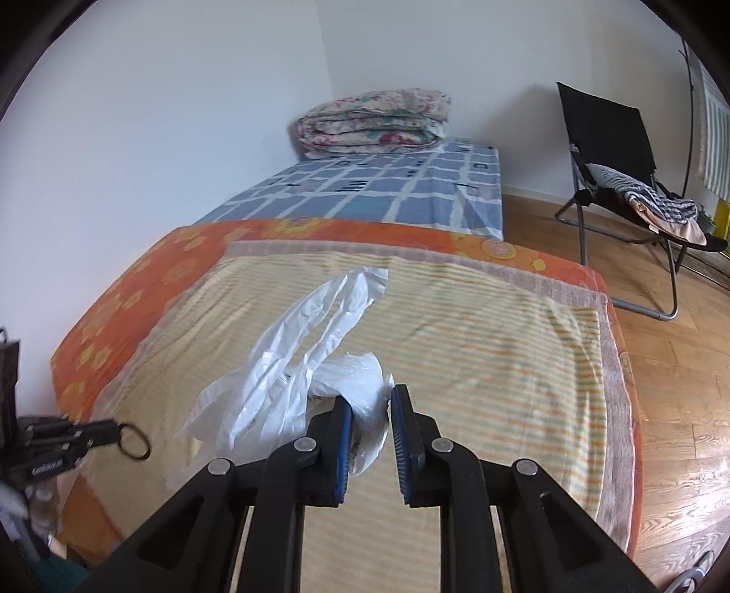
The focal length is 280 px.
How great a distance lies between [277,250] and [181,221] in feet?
2.203

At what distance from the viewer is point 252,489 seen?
6.2cm

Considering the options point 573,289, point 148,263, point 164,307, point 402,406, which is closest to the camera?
point 402,406

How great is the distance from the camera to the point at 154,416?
0.802 ft

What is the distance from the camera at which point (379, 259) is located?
400 millimetres

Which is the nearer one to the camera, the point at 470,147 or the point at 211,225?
the point at 211,225

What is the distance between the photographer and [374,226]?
0.508m

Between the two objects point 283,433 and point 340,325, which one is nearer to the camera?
point 283,433

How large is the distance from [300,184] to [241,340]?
776mm

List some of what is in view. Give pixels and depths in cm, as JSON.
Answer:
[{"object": "striped towel", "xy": [479, 365], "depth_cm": 26.0}, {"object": "bed", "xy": [150, 269], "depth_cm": 57.0}, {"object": "crumpled white plastic bag", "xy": [292, 388], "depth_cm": 10.9}]

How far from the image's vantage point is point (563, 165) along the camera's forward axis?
114.3 centimetres

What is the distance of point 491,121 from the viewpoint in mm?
1180

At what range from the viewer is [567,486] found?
0.521 ft

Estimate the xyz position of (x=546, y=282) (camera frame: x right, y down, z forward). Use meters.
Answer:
(0.250, -0.049, 0.333)

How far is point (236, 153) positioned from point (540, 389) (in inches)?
49.73

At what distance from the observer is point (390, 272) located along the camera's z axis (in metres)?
0.376

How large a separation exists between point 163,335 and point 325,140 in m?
1.218

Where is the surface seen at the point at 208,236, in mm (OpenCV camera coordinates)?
(-417, -213, 630)
